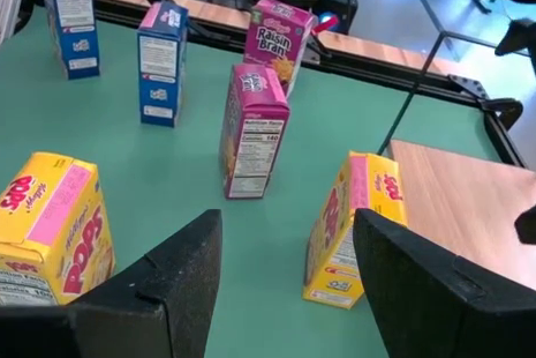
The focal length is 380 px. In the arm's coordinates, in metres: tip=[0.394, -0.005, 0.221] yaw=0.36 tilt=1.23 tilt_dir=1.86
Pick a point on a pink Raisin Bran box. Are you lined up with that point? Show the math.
Pink Raisin Bran box: pixel (255, 132)
Spot straight below the gripper: below the image
Gap right in the image ≈ 0.002 m
Gap up in the image ≈ 0.202 m
Image right, in the arm's axes = (cos(yaw), sin(yaw)) = (cos(0.36), sin(0.36)) = (0.936, 0.352)
Image up, in the arm's axes = (-sin(yaw), cos(yaw)) = (-0.352, 0.936)
Move = gap right × image right + gap up × image up = 0.002 × (0.936, 0.352) + 0.202 × (-0.352, 0.936) = (-0.069, 0.190) m
Goal = tip + move = (0.394, -0.005) + (-0.069, 0.190) = (0.325, 0.185) m
Length of the move = √((-0.069)² + 0.190²) = 0.202 m
Lined up (within 0.02 m)? 0.202 ≥ 0.02, so no
